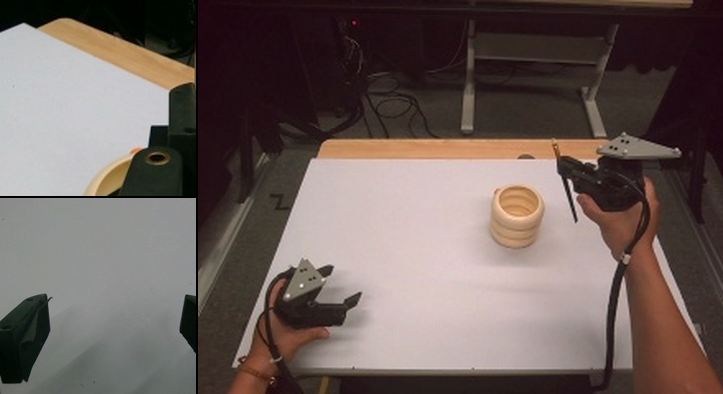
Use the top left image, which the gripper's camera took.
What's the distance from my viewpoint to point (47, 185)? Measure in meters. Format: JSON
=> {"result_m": 0.37}
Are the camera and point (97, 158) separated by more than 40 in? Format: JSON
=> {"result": false}
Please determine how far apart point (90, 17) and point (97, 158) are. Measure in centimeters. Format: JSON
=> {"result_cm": 124}
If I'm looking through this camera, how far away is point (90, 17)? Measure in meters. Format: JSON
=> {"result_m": 1.54}
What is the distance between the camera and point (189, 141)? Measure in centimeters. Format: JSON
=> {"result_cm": 8}
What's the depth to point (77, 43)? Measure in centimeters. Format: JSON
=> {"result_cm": 64}
